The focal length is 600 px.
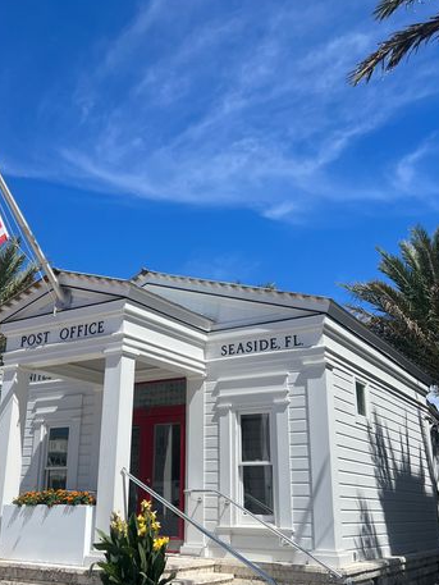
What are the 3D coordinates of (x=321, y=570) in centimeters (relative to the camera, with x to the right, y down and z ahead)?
(145, 393, 843)

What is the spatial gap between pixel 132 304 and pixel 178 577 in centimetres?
395

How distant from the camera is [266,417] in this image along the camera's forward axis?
32.5ft

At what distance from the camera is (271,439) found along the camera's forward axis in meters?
9.62

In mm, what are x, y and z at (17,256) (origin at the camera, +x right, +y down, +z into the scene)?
(-5763, -1021, 16723)

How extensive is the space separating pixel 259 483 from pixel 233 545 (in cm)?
105

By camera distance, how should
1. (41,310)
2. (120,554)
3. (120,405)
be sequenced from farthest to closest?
1. (41,310)
2. (120,405)
3. (120,554)

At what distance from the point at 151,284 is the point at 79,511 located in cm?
551

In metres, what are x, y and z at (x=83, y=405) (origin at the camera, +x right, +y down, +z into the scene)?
(-2.72, 2.26, 11.77)

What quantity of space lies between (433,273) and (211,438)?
33.7 ft

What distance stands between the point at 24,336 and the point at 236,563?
504cm

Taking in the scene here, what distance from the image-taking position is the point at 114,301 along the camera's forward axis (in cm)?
885

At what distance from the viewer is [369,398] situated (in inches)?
443

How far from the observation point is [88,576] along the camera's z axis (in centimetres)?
747

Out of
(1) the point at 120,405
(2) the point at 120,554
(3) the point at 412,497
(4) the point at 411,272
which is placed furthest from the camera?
(4) the point at 411,272

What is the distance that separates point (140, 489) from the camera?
11.0 metres

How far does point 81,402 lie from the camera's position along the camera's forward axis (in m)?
11.8

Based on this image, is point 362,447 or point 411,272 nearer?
point 362,447

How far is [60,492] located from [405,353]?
41.7 feet

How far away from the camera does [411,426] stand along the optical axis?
549 inches

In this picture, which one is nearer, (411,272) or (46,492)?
(46,492)

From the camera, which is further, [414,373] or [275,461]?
[414,373]

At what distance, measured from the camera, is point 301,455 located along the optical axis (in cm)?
930
